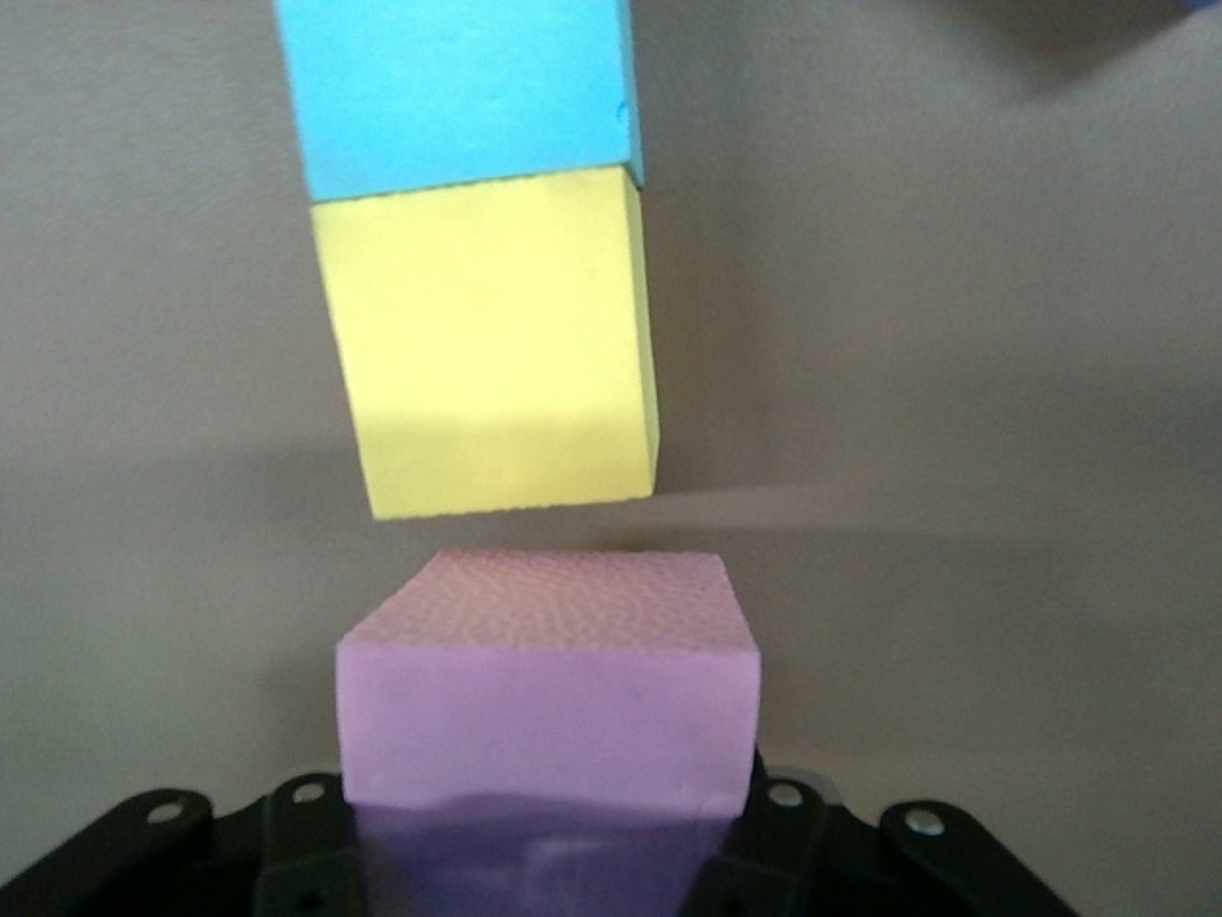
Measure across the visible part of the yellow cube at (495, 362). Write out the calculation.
Actual size: about 6.5 cm
Edges: (472, 183), (514, 507)
Size in pixels = sqrt((514 - 472)^2 + (507 - 183)^2) = 327 px
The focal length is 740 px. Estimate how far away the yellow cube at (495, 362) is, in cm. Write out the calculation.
Depth = focal length * actual size / size in pixels = 740 * 6.5 / 327 = 14.7 cm
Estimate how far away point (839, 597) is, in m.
0.213
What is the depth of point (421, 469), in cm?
15.6
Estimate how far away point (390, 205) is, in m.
0.142
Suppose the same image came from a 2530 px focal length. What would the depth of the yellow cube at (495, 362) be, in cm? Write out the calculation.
Depth = focal length * actual size / size in pixels = 2530 * 6.5 / 327 = 50.3 cm
